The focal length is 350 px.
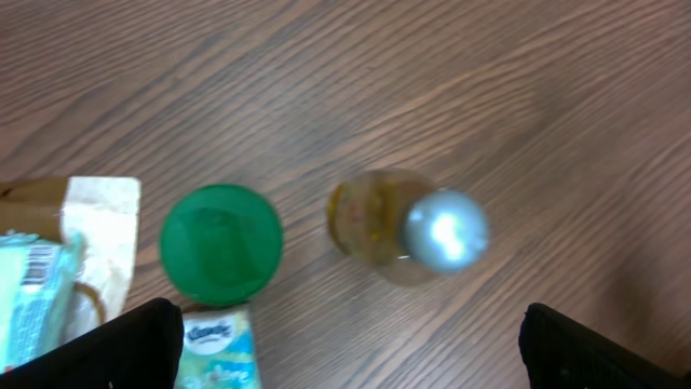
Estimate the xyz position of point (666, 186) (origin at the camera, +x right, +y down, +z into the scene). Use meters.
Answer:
(0.324, -0.009, 0.352)

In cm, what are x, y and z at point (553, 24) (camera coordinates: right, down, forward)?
(19.7, -16.3, 33.2)

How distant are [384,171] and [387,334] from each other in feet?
0.44

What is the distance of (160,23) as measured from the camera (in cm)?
26.4

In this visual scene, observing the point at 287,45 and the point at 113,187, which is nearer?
the point at 113,187

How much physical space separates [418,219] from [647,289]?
0.35 m

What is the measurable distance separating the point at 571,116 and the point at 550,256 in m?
0.14

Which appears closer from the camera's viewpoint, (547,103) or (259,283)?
(259,283)

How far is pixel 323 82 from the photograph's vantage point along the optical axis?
0.29 metres

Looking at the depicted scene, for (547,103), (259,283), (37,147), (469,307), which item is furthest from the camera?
(547,103)

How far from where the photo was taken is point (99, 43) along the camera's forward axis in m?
0.26

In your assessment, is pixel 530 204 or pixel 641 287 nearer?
pixel 530 204

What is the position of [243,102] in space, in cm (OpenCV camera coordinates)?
(-8.1, -7.3, 27.4)

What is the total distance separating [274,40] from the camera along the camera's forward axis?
0.28 metres

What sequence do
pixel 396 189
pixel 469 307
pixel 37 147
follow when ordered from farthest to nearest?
pixel 469 307, pixel 37 147, pixel 396 189

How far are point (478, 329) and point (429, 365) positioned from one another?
0.179 ft

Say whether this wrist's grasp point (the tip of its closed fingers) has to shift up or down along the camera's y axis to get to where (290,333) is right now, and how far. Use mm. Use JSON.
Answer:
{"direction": "down", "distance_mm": 75}

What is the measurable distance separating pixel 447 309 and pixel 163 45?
1.022 feet

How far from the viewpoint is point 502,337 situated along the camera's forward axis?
1.019ft

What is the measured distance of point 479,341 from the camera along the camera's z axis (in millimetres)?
306

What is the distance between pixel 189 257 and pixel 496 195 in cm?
25.5

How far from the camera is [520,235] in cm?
31.8

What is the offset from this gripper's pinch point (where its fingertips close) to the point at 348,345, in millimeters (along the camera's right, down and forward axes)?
(2, 88, 188)

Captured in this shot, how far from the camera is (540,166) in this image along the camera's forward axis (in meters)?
0.32

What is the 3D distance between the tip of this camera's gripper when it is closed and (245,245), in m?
0.11

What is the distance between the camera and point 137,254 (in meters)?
0.26

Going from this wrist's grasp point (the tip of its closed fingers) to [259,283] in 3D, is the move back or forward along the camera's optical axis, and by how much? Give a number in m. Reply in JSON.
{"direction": "forward", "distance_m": 0.096}
